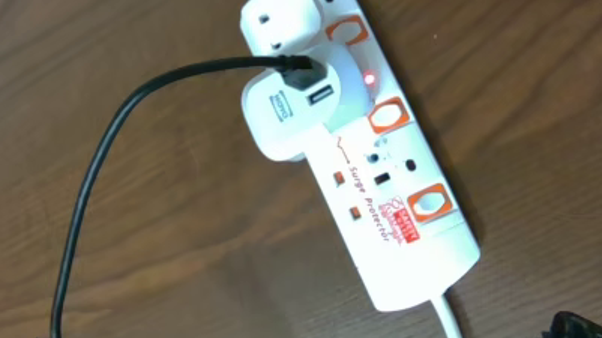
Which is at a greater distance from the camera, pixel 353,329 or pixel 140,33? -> pixel 140,33
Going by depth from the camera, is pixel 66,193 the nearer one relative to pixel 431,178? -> nope
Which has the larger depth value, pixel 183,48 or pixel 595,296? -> pixel 183,48
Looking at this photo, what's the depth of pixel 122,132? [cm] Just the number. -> 36.5
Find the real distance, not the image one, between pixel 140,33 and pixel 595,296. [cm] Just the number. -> 34.1
